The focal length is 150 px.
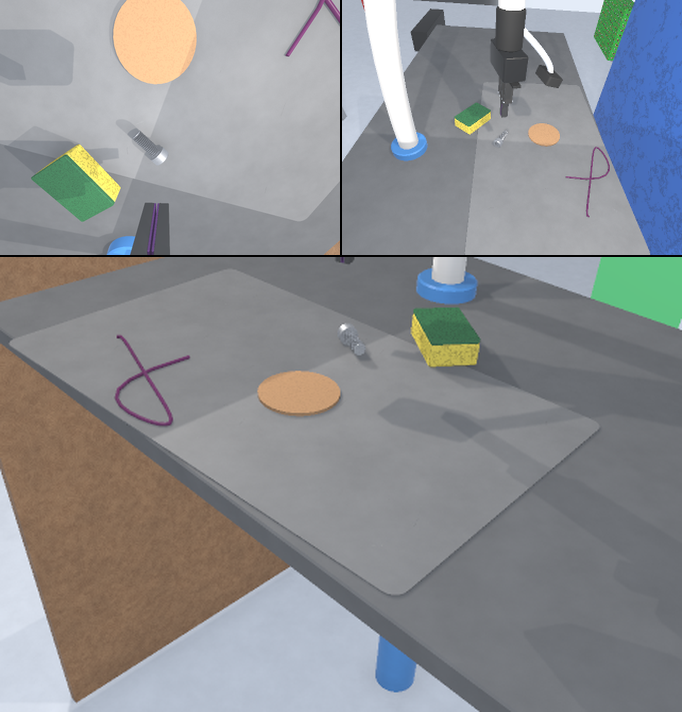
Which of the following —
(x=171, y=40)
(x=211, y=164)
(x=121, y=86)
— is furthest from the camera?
(x=211, y=164)

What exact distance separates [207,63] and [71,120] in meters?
0.196

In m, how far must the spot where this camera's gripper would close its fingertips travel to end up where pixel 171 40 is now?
0.174

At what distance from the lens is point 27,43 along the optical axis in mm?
175

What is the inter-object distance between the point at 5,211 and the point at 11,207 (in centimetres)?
1.8

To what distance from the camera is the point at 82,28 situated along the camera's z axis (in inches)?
6.70

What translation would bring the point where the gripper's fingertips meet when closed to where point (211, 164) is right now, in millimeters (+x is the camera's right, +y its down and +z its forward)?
(75, -6, 119)

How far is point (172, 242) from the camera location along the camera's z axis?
29.8 centimetres

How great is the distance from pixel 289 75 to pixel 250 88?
0.050 m

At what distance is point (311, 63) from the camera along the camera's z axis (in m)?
0.186

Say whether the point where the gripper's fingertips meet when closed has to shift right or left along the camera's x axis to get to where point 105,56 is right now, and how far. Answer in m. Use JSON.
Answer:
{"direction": "left", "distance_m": 0.068}

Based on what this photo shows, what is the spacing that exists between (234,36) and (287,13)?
0.061m

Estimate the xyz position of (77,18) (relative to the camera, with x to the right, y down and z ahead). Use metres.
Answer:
(-0.104, -0.122, 0.167)

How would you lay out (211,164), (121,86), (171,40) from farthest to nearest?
(211,164)
(121,86)
(171,40)

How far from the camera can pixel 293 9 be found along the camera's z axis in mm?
166

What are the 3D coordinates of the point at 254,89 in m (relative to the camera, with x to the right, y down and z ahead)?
(0.110, -0.049, 0.196)

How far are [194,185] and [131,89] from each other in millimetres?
180

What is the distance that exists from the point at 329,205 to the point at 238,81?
0.966 ft

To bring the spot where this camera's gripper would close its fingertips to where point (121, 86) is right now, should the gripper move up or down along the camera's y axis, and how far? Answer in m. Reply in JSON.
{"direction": "up", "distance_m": 0.117}

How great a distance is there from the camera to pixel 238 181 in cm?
24.6

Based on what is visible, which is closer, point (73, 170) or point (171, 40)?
point (171, 40)

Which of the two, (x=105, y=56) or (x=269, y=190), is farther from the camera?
(x=269, y=190)

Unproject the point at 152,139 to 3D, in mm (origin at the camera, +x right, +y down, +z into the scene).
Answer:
(-26, 18, 219)

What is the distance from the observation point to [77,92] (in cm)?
19.5

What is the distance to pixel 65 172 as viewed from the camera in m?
0.194

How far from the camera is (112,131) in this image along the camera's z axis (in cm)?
21.4

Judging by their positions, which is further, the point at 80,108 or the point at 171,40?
the point at 80,108
